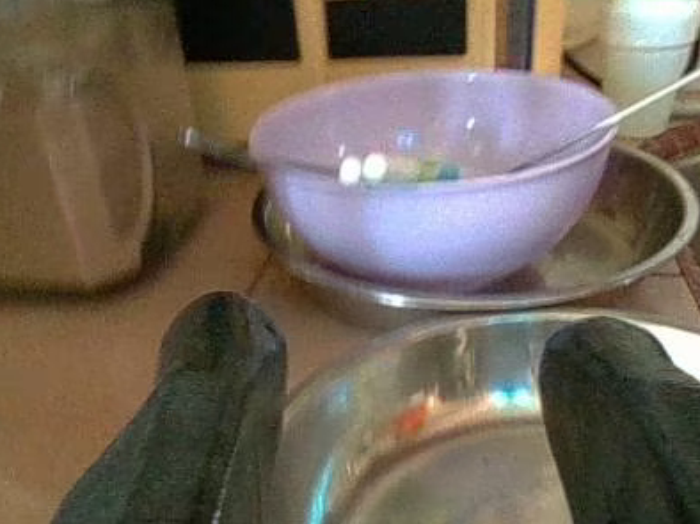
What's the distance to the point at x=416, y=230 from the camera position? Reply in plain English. The camera is separated from the point at x=416, y=230 by 0.234m.
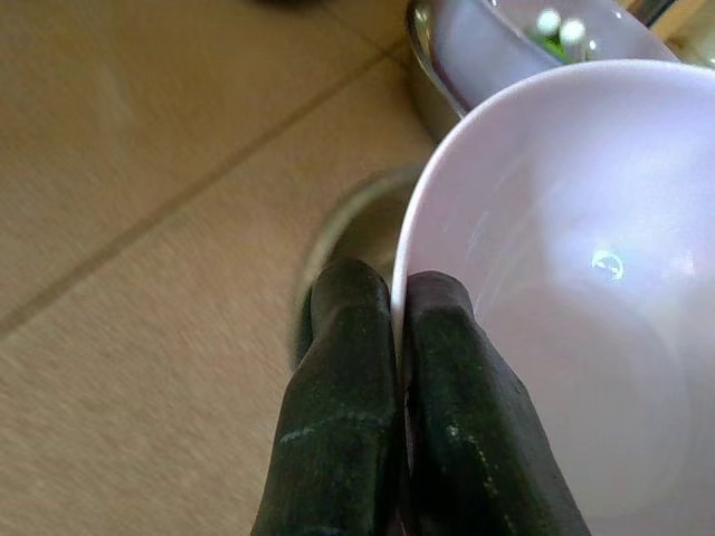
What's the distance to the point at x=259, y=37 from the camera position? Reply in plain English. The camera is separated from the point at x=259, y=37 by 0.223m.
